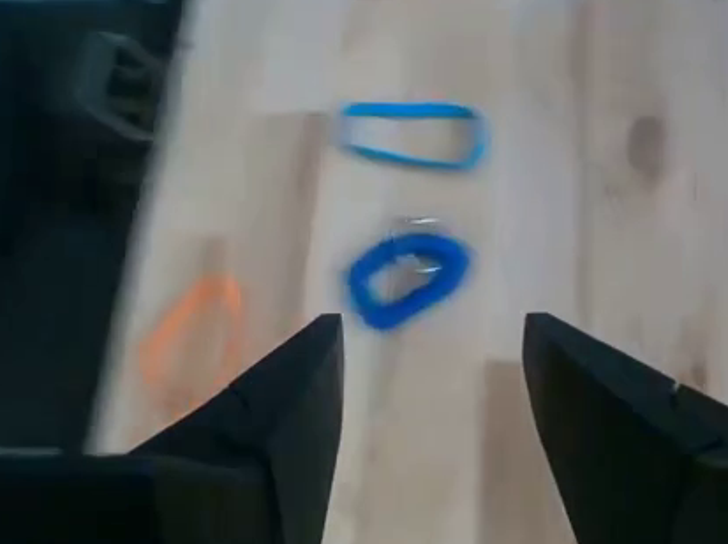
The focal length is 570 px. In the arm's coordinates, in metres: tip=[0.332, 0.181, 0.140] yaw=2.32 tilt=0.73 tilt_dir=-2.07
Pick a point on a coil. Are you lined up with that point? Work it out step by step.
Coil: at (409, 273)
Where the gripper would land if it went straight down: (510, 384)
Offset right in the image ≈ -0.041 m
Offset up in the image ≈ 0.051 m
Image right, in the arm's axes = (cos(yaw), sin(yaw)) = (cos(2.32), sin(2.32)) = (-0.681, 0.732)
Image up, in the arm's axes = (-sin(yaw), cos(yaw)) = (-0.732, -0.681)
Move = offset right · image right + offset up · image up = -0.041 · (-0.681, 0.732) + 0.051 · (-0.732, -0.681) = (-0.009, -0.065) m
Target = tip + move = (0.332, 0.181) + (-0.009, -0.065) = (0.323, 0.116) m
Distance to move = √((-0.009)² + (-0.065)²) = 0.066 m
Lined up (within 0.02 m)? 0.066 ≥ 0.02, so no
